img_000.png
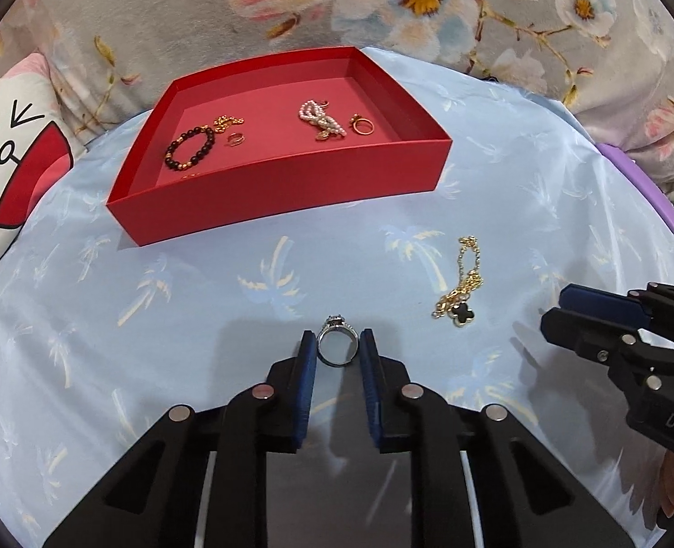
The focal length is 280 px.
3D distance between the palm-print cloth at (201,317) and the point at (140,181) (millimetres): 140
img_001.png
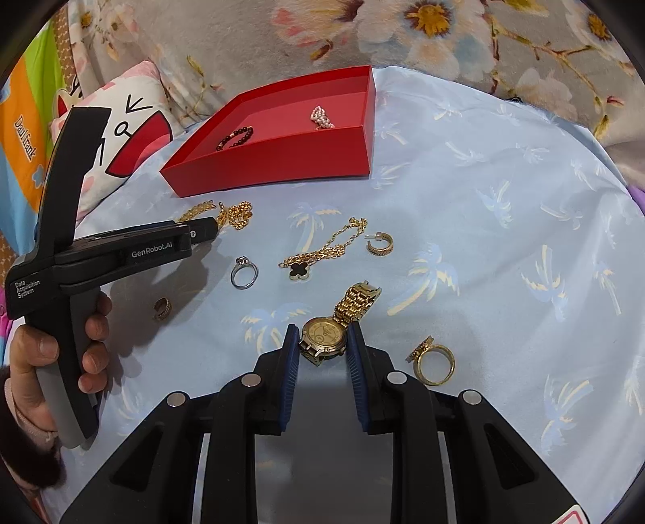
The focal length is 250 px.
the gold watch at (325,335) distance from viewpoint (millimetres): 122
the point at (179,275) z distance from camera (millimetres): 181
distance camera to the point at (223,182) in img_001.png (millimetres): 240
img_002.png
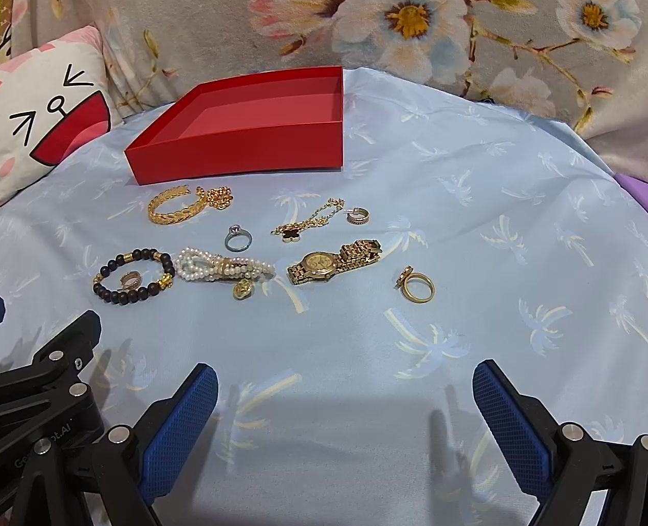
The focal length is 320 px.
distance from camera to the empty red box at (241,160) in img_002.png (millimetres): 300
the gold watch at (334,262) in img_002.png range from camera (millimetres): 202
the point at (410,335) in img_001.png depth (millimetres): 121
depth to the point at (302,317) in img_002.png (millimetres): 177
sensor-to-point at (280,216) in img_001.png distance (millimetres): 202
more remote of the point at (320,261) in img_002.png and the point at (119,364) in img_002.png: point at (320,261) in img_002.png
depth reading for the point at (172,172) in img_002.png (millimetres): 308
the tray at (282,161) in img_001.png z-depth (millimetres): 207
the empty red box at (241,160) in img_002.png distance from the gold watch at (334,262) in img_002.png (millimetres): 168
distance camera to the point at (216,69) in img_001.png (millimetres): 366
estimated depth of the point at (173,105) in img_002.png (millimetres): 381
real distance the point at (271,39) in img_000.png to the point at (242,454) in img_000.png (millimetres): 446
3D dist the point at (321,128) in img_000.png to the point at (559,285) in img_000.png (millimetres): 245
